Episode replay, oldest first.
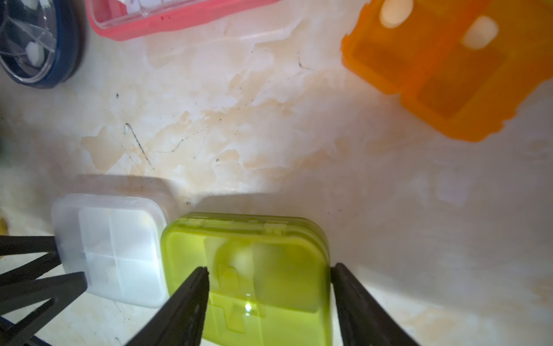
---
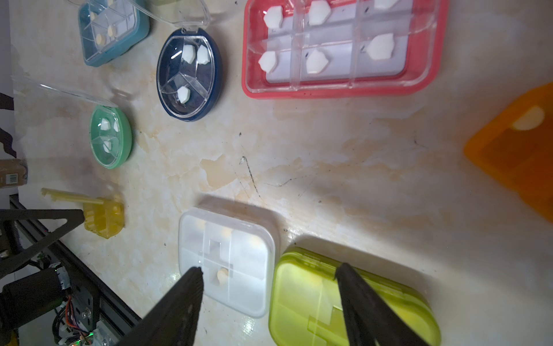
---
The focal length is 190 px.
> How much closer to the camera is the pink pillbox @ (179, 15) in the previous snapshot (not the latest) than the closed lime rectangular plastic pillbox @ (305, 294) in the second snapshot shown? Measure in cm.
3.5 cm
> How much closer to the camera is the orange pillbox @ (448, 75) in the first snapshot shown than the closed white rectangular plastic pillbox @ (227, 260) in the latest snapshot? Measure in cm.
8.7 cm
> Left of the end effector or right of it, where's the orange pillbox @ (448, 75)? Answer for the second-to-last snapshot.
right
